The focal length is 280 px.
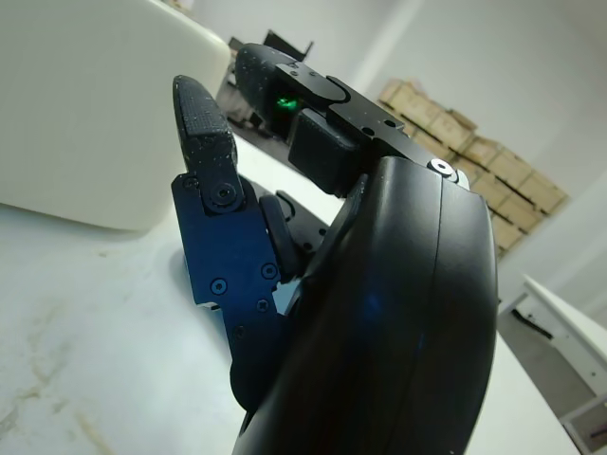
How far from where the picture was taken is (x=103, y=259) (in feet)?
0.619

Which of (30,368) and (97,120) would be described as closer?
(30,368)

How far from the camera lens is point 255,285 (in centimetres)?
7.4

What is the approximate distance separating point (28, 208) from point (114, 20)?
12.4 cm

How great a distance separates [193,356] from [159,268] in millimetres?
71

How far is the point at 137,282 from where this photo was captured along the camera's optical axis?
18.9cm

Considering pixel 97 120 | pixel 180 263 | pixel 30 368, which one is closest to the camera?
pixel 30 368

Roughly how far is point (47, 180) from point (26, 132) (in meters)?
0.030

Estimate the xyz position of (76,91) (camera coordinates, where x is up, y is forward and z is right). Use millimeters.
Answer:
(71, 152, -117)

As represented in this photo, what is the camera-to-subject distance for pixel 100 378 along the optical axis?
0.446 feet

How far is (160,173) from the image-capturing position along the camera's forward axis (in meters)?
0.197

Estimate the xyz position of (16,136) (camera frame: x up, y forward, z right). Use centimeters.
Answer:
(4.7, 15.3, -15.2)

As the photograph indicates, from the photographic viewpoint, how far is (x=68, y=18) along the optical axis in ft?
0.438

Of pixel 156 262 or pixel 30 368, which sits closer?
pixel 30 368

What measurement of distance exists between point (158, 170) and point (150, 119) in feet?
0.111

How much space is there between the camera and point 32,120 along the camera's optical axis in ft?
0.498

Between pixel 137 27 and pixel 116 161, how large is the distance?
0.078 m

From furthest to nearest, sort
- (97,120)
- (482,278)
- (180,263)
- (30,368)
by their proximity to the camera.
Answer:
1. (180,263)
2. (97,120)
3. (30,368)
4. (482,278)

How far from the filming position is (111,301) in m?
0.169

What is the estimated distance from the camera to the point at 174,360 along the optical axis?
0.163 metres

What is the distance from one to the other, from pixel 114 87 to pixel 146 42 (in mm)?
31

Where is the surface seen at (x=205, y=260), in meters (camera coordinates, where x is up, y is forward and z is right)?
(-0.010, 0.074, -0.023)

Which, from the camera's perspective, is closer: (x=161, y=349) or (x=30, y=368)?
(x=30, y=368)
